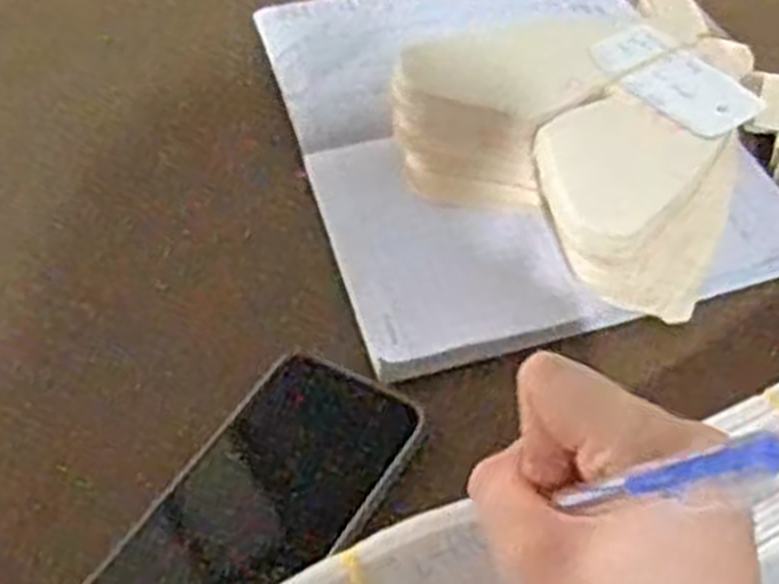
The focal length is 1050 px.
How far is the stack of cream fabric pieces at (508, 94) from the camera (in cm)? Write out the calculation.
Opposite edges: (389, 83), (607, 83)
Physical span ≈ 12.7 cm
Span in pixels = 607 - 389 = 218 px
Depth = focal length × physical span / span in pixels = 1050 × 12.7 / 218 = 61.2 cm
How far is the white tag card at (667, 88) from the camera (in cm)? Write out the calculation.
Opposite edges: (604, 38), (746, 124)
Physical span ≈ 9.6 cm
Span in pixels = √((746 - 604)² + (124 - 38)²) = 166 px
Depth = focal length × physical span / span in pixels = 1050 × 9.6 / 166 = 60.7 cm
